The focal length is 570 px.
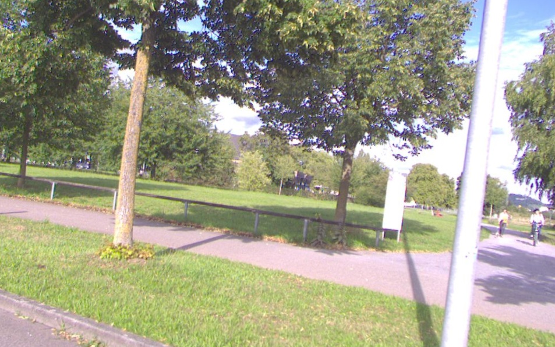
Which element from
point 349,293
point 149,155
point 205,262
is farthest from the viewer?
point 149,155

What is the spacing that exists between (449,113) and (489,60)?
1074 centimetres

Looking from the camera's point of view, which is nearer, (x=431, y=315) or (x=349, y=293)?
(x=431, y=315)

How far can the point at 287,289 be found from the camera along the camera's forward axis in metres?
8.15

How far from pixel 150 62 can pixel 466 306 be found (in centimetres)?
572

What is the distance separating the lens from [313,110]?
47.7 ft

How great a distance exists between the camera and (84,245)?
9.91m

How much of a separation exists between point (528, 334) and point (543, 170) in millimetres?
29769

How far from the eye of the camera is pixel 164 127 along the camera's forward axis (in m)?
43.0

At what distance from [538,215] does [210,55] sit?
25.0 meters

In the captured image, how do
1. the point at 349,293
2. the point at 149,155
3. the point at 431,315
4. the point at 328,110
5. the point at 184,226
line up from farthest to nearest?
the point at 149,155
the point at 328,110
the point at 184,226
the point at 349,293
the point at 431,315

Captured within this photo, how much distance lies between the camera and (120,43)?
929 cm

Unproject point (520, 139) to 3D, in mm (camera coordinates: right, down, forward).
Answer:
(12320, -1656, 30330)

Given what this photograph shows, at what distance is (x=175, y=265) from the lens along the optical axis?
825 centimetres

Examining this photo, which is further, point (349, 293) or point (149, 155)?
point (149, 155)

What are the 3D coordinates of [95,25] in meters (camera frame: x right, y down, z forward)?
(-2.90, -2.26, 8.95)

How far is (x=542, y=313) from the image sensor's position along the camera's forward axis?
9020 millimetres

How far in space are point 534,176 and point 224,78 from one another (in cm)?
2752

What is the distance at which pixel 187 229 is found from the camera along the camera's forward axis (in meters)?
14.3

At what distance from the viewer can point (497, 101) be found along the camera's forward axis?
15.1ft

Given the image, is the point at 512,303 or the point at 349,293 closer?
the point at 349,293

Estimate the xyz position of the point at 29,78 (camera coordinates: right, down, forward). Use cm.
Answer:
(-404, -149, 911)

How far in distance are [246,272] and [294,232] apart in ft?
22.3
